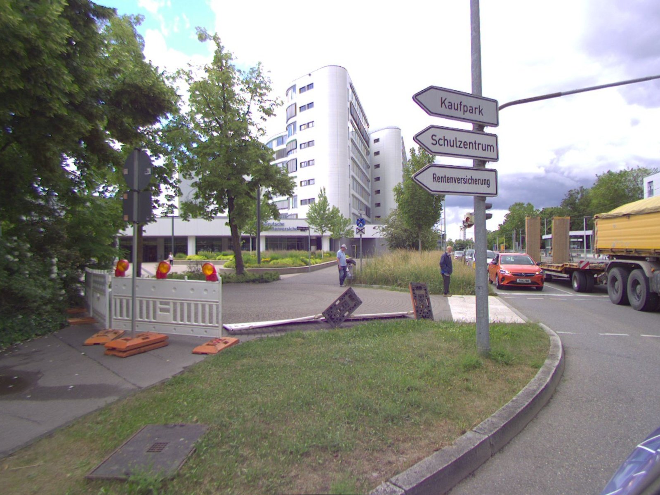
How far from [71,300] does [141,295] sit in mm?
3970

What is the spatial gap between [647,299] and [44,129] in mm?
13864

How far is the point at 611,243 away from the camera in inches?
495

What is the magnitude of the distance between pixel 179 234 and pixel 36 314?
170 ft

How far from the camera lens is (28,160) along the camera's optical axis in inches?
390

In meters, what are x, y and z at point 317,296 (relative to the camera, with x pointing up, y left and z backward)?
(-1.56, 0.40, -13.51)

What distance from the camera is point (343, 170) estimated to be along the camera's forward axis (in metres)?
69.4

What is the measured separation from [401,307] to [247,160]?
1220cm

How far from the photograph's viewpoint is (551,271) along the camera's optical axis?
1940 cm

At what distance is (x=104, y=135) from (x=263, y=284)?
1011 centimetres

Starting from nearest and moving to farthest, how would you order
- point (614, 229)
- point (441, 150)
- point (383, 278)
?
point (441, 150) → point (614, 229) → point (383, 278)

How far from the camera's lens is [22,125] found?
7.83 meters

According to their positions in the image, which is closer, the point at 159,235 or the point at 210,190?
the point at 210,190

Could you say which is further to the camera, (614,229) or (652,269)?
(614,229)

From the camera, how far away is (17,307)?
7.78 meters

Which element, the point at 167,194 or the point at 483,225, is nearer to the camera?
the point at 483,225

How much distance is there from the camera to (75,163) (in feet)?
37.8

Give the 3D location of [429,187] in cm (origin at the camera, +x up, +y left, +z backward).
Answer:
(71, -121, -502)

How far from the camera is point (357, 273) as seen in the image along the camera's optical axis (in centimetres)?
1850

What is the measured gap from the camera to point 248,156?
19.2 meters

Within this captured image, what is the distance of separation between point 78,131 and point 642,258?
13.6m

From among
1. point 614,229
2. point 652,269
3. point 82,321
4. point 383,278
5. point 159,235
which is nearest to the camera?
point 82,321

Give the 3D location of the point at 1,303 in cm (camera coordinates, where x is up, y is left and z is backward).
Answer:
(-101, 618, -759)
